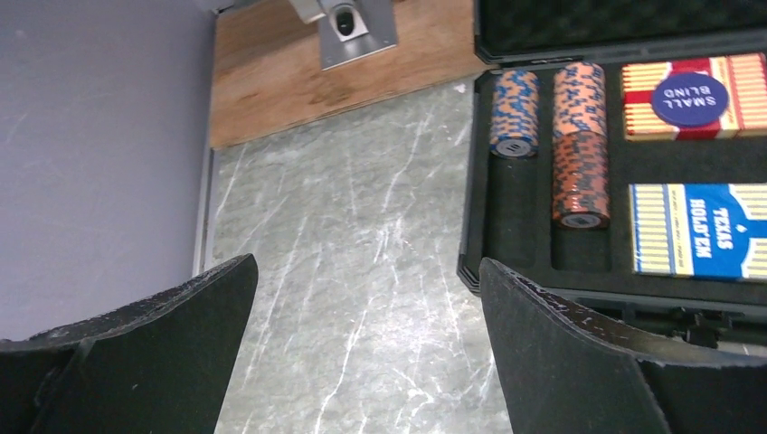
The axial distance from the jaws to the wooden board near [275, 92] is 364 millimeters.
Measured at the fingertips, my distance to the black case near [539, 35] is 318 millimeters.
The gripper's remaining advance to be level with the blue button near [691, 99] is 170 millimeters.
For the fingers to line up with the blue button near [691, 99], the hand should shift 232 millimeters to the right.
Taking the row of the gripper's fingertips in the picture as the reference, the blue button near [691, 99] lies above it.
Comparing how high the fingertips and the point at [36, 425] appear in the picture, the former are higher.
